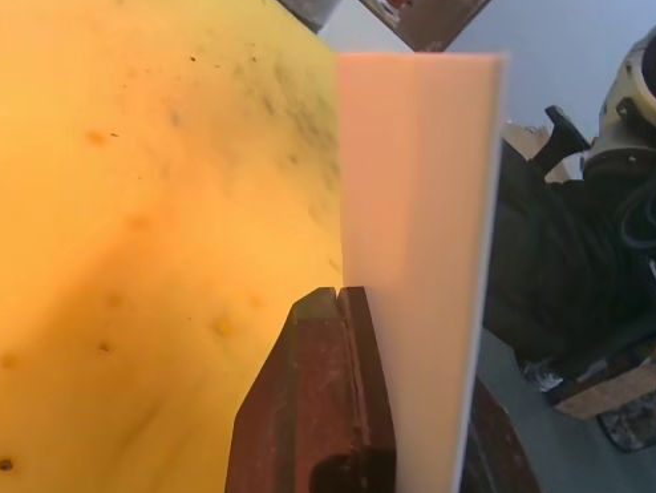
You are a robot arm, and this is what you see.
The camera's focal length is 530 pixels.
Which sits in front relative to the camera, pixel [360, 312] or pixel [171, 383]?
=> Pixel [360, 312]
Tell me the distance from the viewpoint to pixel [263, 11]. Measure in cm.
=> 33.9cm
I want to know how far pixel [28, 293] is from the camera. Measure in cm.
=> 13.0cm
